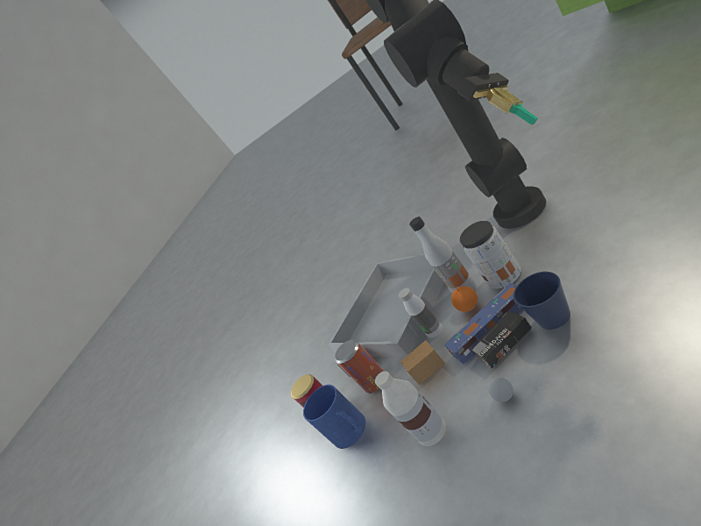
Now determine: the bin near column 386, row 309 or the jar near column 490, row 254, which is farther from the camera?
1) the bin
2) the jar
1
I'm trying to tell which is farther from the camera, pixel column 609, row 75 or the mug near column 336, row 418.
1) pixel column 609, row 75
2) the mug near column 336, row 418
1
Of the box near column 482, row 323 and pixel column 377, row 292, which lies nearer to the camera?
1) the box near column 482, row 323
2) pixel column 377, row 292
1
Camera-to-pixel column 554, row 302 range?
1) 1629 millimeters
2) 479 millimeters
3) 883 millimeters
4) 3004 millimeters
3
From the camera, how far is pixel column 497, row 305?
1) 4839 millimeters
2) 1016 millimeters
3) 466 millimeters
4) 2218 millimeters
2
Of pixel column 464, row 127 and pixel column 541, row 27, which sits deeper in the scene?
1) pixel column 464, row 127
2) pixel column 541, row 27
2
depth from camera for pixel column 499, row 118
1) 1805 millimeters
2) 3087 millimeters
1
